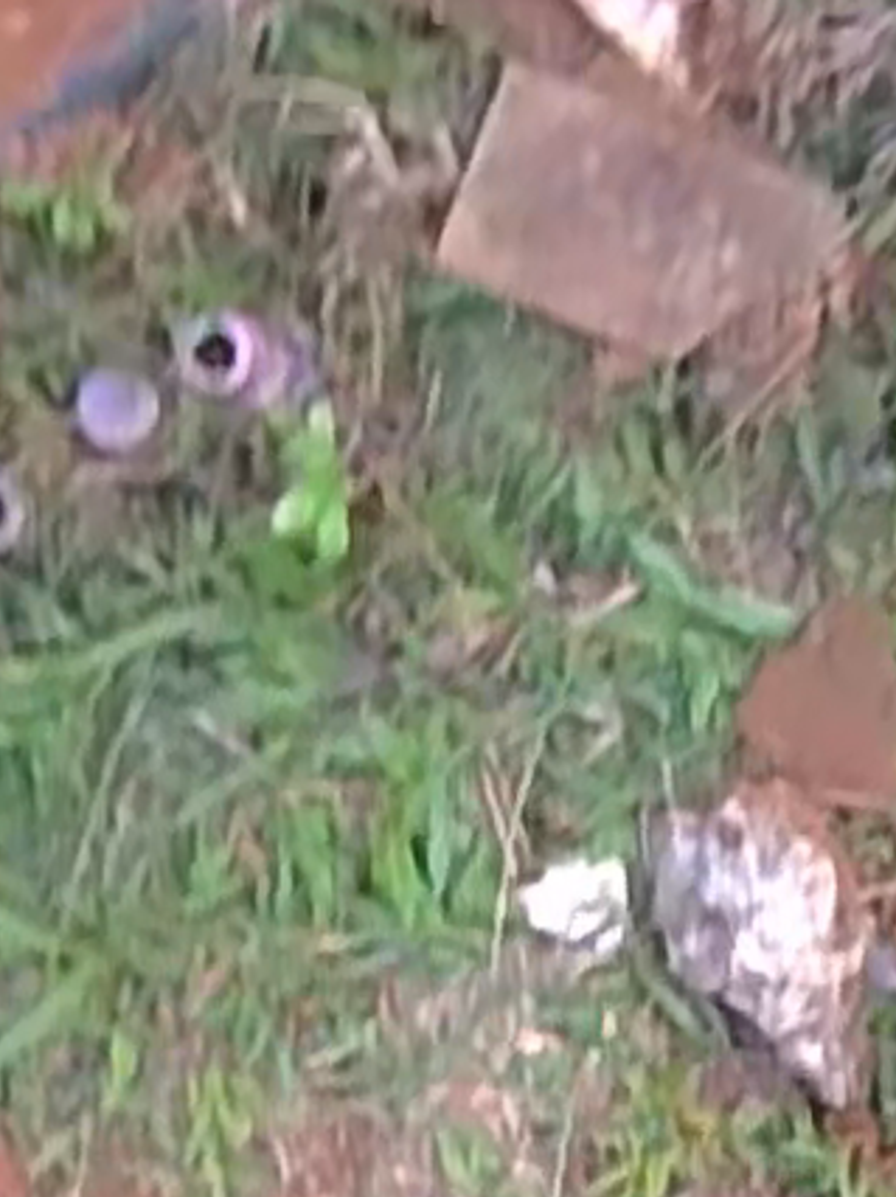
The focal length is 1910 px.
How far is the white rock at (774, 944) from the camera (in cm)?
75.8
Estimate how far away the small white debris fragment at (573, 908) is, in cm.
77.6
